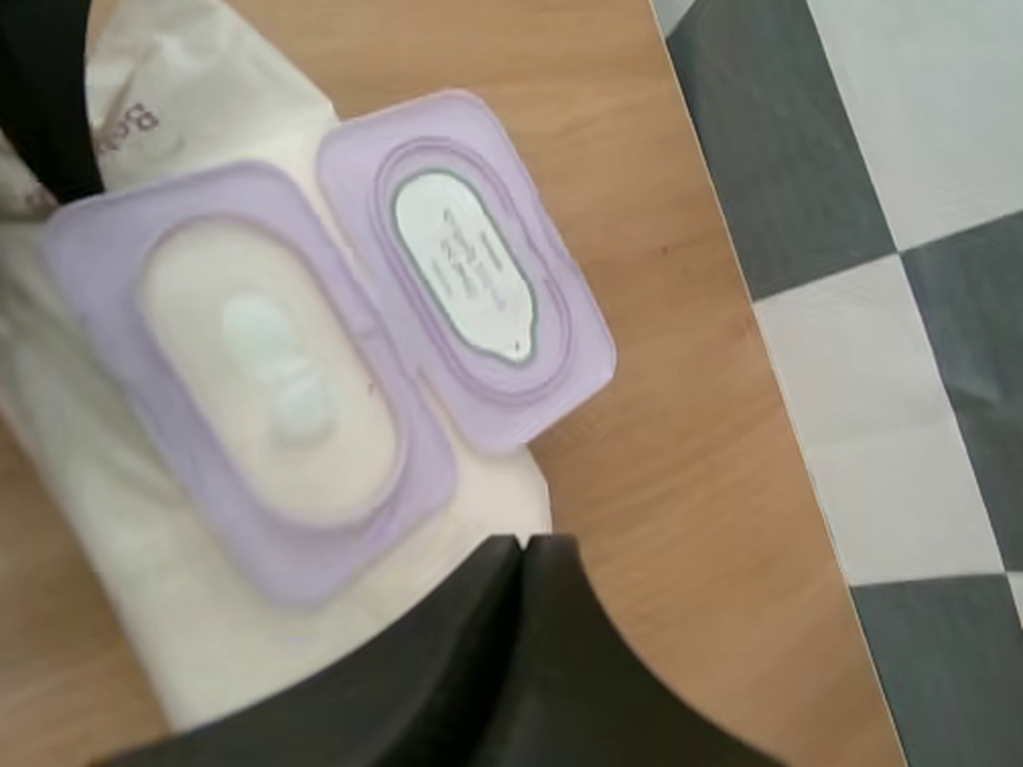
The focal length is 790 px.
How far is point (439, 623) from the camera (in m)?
0.083
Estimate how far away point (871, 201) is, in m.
0.362
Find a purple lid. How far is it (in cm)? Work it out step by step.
Location: (100, 242)
Edges: (145, 189), (381, 553)
Span in pixels = √((381 - 145)² + (553 - 189)²) = 434 px
Physical span ≈ 11.0 cm
Distance from the camera = focal length · physical span / span in pixels = 790 · 11.0 / 434 = 20.0 cm
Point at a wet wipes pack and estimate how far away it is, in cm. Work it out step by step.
Location: (431, 191)
Edges: (385, 110), (551, 422)
Span in pixels = √((551 - 385)² + (422 - 110)²) = 353 px
Physical span ≈ 11.0 cm
Distance from the camera = focal length · physical span / span in pixels = 790 · 11.0 / 353 = 24.6 cm
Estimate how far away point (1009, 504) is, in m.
0.350
